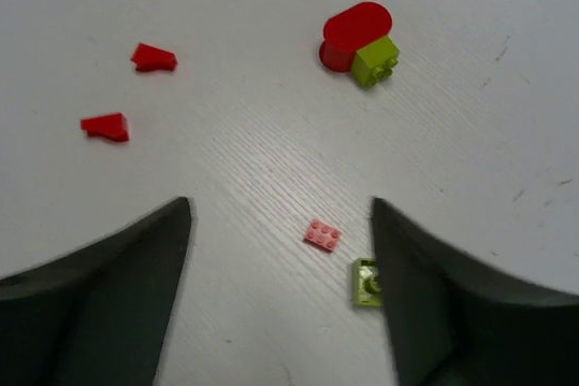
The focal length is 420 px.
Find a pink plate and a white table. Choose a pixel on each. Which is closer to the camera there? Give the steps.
Pink plate: at (322, 236), depth ≈ 31.4 cm
White table: at (491, 112), depth ≈ 36.8 cm
Depths: 31.4 < 36.8
Closer to the camera: pink plate
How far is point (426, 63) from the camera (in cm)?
38.0
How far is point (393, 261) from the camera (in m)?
0.113
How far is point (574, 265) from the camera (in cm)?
32.7
